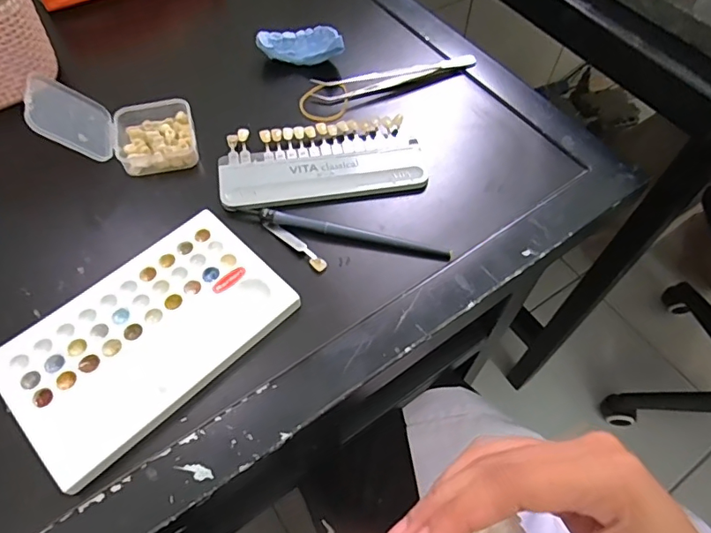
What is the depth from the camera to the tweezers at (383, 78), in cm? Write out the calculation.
Opposite edges: (316, 84), (475, 59)
Real span across the line of sight ~ 13.6 cm
Span in the image = sqrt((475 - 316)**2 + (84 - 59)**2) = 161 px
Focal length ~ 510 px
Distance from the camera = focal length * real span / span in the image = 510 * 13.6 / 161 = 43.1 cm
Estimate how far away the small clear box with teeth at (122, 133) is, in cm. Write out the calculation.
Opposite edges: (24, 115), (196, 144)
Real span across the line of sight ~ 12.2 cm
Span in the image = sqrt((196 - 24)**2 + (144 - 115)**2) = 174 px
Distance from the camera = focal length * real span / span in the image = 510 * 12.2 / 174 = 35.8 cm
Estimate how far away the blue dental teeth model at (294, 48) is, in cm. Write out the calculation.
Opposite edges: (258, 48), (343, 40)
Real span across the line of sight ~ 7.2 cm
Span in the image = sqrt((343 - 258)**2 + (48 - 40)**2) = 85 px
Distance from the camera = focal length * real span / span in the image = 510 * 7.2 / 85 = 43.2 cm
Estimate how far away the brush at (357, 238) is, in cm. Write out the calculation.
Opposite edges: (238, 210), (451, 256)
Real span across the line of sight ~ 14.6 cm
Span in the image = sqrt((451 - 238)**2 + (256 - 210)**2) = 218 px
Distance from the camera = focal length * real span / span in the image = 510 * 14.6 / 218 = 34.2 cm
